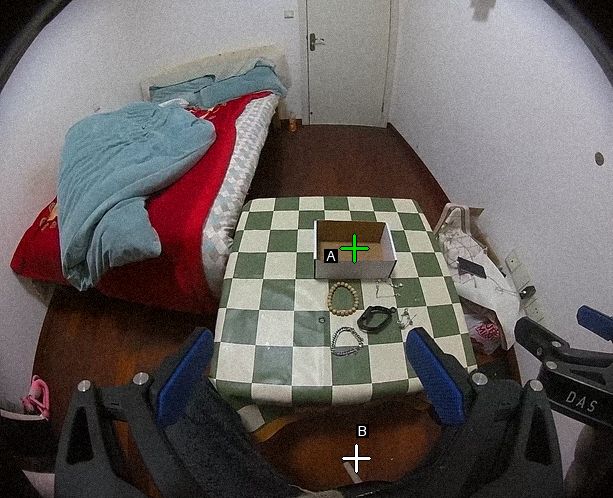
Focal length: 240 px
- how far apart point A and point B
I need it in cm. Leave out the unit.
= 72.0
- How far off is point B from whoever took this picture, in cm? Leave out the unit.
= 58.6
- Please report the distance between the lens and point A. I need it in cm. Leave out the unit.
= 59.1
